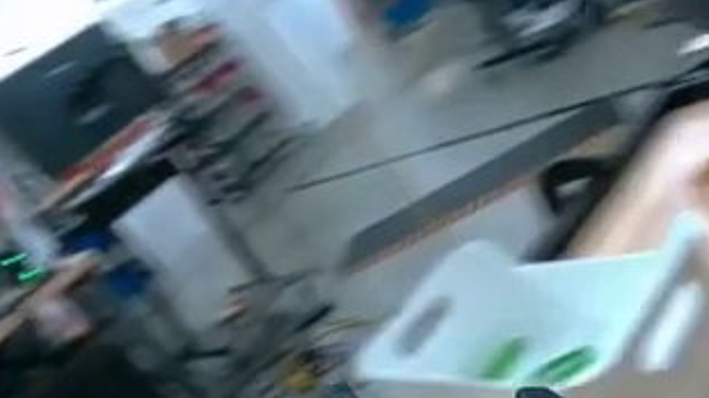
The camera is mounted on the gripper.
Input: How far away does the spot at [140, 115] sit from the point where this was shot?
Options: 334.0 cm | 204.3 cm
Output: 334.0 cm
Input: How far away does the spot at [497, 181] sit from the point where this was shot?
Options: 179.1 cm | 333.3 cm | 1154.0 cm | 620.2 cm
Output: 333.3 cm
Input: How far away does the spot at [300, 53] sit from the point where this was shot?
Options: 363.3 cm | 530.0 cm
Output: 530.0 cm
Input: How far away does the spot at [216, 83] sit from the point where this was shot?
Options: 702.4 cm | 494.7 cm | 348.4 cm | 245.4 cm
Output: 494.7 cm
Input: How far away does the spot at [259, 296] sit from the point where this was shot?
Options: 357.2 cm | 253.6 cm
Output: 357.2 cm
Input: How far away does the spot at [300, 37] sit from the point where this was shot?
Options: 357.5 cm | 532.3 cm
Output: 532.3 cm
